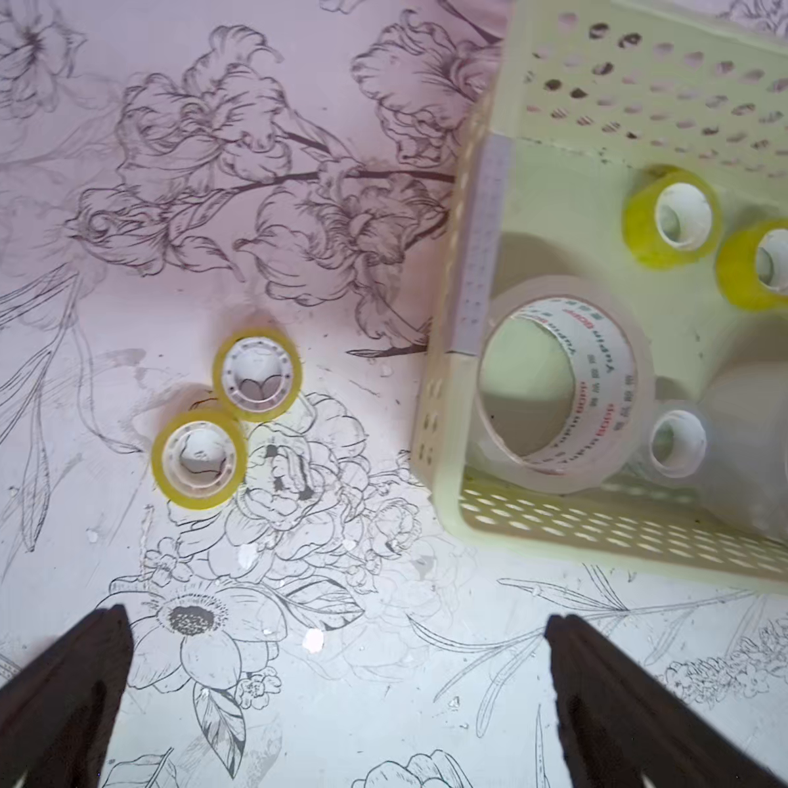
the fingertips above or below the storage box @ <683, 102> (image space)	Below.
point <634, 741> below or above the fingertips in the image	Below.
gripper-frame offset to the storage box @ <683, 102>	Right by 166 mm, up by 106 mm, forward by 183 mm.
